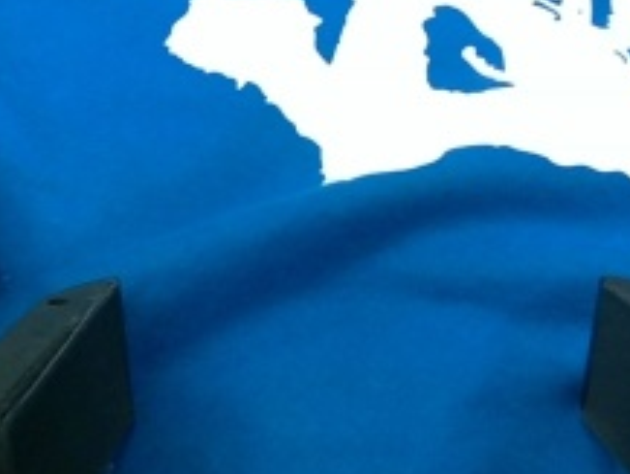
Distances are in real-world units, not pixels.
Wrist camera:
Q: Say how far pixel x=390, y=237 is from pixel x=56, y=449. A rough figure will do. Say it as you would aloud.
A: six centimetres
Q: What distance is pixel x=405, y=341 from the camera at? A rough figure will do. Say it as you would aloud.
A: ten centimetres
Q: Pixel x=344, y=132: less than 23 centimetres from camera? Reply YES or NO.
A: YES
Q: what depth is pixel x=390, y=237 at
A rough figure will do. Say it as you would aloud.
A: eleven centimetres
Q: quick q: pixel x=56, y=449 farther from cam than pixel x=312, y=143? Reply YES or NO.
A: NO
